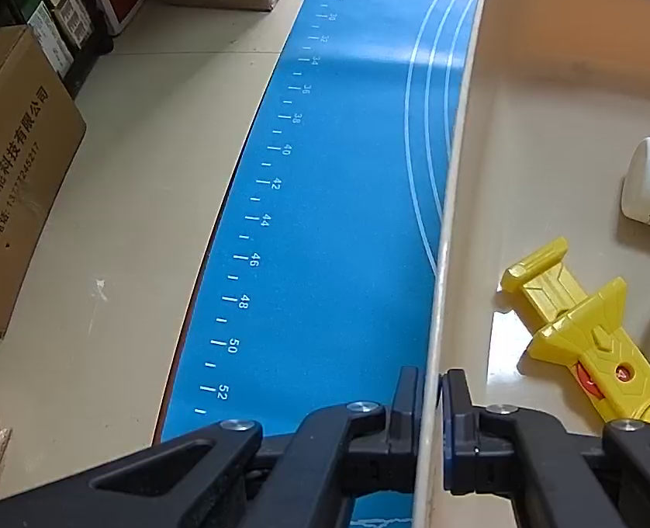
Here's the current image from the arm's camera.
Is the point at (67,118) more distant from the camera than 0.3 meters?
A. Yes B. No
A
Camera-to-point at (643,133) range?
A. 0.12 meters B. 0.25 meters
B
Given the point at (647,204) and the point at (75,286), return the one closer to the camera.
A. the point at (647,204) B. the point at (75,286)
A
